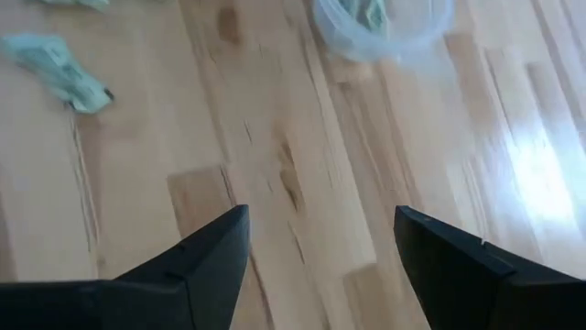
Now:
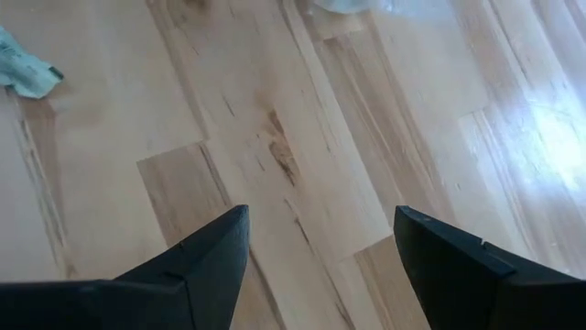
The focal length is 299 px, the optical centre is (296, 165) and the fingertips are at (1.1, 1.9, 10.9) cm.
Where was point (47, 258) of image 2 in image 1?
[83, 254]
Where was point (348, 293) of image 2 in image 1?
[333, 310]
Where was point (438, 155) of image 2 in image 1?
[425, 196]
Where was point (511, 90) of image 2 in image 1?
[497, 145]
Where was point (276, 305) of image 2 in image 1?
[271, 317]
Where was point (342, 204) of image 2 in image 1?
[336, 230]
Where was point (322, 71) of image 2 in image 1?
[333, 110]
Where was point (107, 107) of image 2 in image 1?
[146, 126]
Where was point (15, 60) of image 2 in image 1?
[76, 80]
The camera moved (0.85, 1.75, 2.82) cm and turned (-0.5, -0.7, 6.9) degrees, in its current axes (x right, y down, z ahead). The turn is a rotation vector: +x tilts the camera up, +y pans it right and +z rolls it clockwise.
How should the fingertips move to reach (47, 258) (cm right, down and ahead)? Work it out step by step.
Match in image 1: (83, 254)
Lens distortion: small
Without the rotation = (83, 254) rotated by (0.5, 0.7, -6.9) degrees = (101, 275)
Shift in x = 101 - 47 = 54 px
Pixels from centre = 101 - 296 = -195 px
Depth = (focal length · move right - pixels from centre · move ahead) / shift = (299 · 0.85 - (-195) · 2.82) / 54 = (254.15 - (-549.9)) / 54 = 804.05 / 54 = 14.9 cm
Right of the camera ≈ -12.6 cm
Down from the camera ≈ 4.7 cm
Offset = (right, down, depth) - fingertips = (-12.6, 4.7, 14.9) - (1.1, 1.9, 10.9) = (-13.7, 2.8, 4.0) cm
Between the fingers? no
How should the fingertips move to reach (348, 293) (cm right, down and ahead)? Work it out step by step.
Match in image 1: (333, 310)
Lens distortion: small
Without the rotation = (333, 310) rotated by (0.5, 0.7, -6.9) degrees = (354, 301)
Shift in y = 301 - 293 = 8 px, too small to triangulate
Depth ≈ 18.2 cm
Right of the camera = (x - centre x) · depth / focal length = (348 - 296) · 18.2 / 299 = 3.2 cm
Down from the camera = (y - centre y) · depth / focal length = (293 - 165) · 18.2 / 299 = 7.8 cm
Offset = (right, down, depth) - fingertips = (3.2, 7.8, 18.2) - (1.1, 1.9, 10.9) = (2.1, 5.9, 7.3) cm
Between the fingers? no
